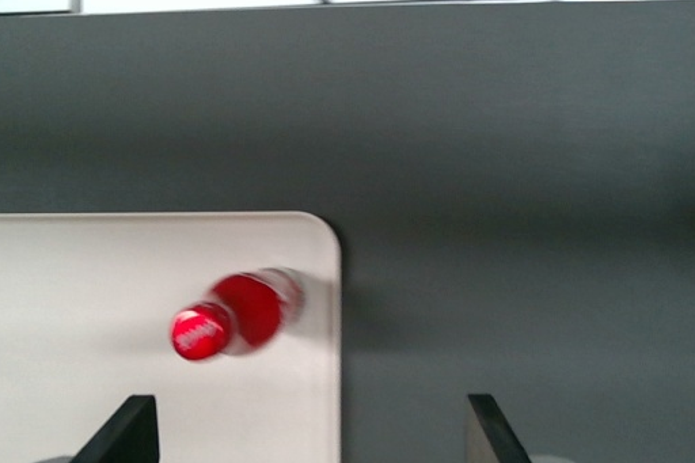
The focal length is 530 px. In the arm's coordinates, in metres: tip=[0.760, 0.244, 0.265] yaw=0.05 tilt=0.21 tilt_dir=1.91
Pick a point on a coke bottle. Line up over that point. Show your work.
Coke bottle: at (236, 312)
Where the gripper would land: (350, 313)
Offset right in the image ≈ -0.053 m
Offset up in the image ≈ 0.015 m
Image right, in the arm's axes = (cos(yaw), sin(yaw)) = (cos(0.05), sin(0.05)) = (0.999, 0.050)
Image up, in the arm's axes = (-sin(yaw), cos(yaw)) = (-0.050, 0.999)
Move = offset right × image right + offset up × image up = -0.053 × (0.999, 0.050) + 0.015 × (-0.050, 0.999) = (-0.054, 0.012) m
Goal = tip + move = (0.760, 0.244) + (-0.054, 0.012) = (0.706, 0.256) m
Length of the move = √((-0.054)² + 0.012²) = 0.055 m
Already lined up (within 0.02 m)? 0.055 ≥ 0.02, so no
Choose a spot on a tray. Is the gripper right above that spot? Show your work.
Tray: at (21, 359)
Where the gripper would land: (350, 313)
Offset right in the image ≈ -0.283 m
Offset up in the image ≈ -0.038 m
Image right, in the arm's axes = (cos(yaw), sin(yaw)) = (cos(0.05), sin(0.05)) = (0.999, 0.050)
Image up, in the arm's axes = (-sin(yaw), cos(yaw)) = (-0.050, 0.999)
Move = offset right × image right + offset up × image up = -0.283 × (0.999, 0.050) + (-0.038) × (-0.050, 0.999) = (-0.281, -0.052) m
Goal = tip + move = (0.760, 0.244) + (-0.281, -0.052) = (0.479, 0.192) m
Length of the move = √((-0.281)² + (-0.052)²) = 0.286 m
Lined up (within 0.02 m)? 0.286 ≥ 0.02, so no
